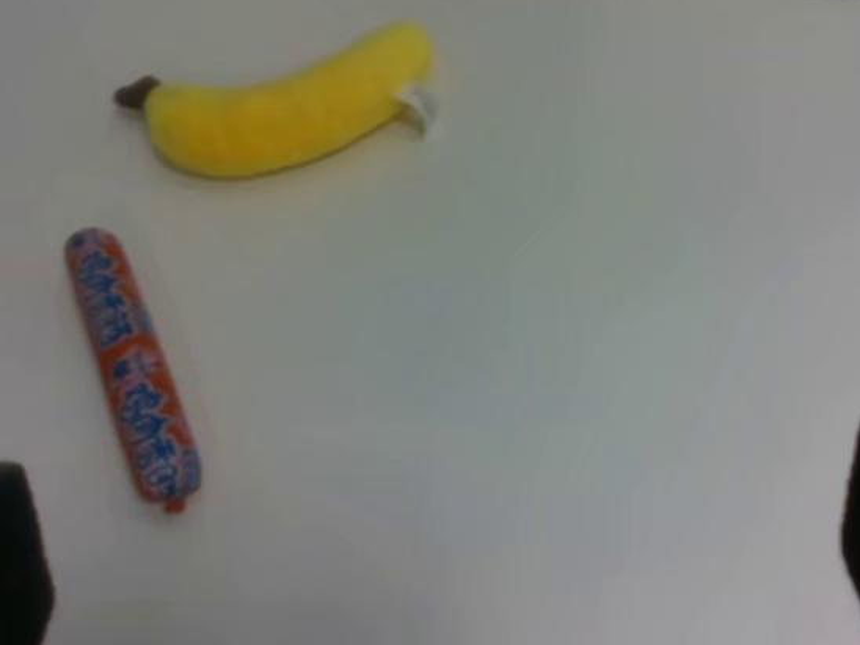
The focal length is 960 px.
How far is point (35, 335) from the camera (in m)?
0.476
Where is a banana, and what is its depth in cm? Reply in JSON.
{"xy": [275, 109], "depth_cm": 52.5}
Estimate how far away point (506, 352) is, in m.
0.466
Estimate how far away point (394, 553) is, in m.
0.402
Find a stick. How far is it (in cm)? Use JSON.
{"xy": [134, 364], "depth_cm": 43.5}
